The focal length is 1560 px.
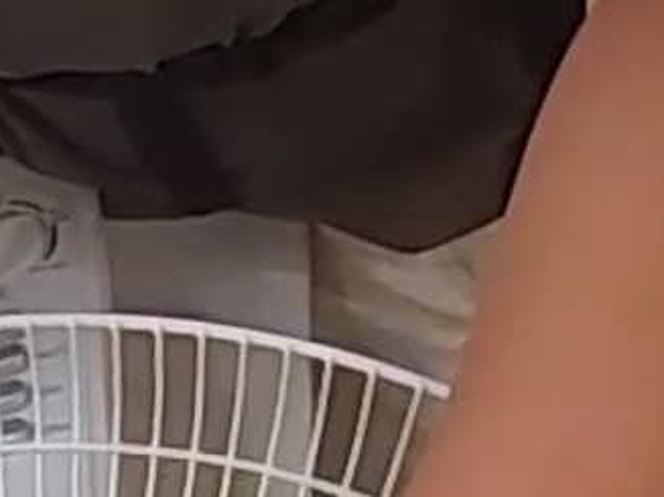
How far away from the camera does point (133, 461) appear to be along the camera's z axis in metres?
0.482

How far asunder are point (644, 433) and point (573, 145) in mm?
68

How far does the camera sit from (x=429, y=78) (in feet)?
1.859

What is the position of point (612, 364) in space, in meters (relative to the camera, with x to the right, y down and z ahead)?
(0.055, 0.023, 0.320)

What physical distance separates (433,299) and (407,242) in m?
0.052

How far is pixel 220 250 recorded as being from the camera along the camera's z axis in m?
0.650

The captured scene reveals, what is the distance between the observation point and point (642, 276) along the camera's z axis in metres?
0.323

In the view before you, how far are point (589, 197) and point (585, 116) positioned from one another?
0.82 inches

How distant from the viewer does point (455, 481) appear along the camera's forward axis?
0.330 meters

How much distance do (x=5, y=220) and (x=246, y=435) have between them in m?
0.157

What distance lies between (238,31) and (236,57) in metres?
0.024

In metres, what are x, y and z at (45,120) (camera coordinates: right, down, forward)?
(-0.102, -0.045, 0.548)

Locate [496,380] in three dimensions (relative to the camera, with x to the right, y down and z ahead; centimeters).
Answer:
(3.4, 2.8, 33.5)

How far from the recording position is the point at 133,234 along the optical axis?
645mm

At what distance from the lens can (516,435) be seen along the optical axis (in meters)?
0.323

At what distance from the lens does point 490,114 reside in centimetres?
59.2

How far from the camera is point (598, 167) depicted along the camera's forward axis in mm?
339
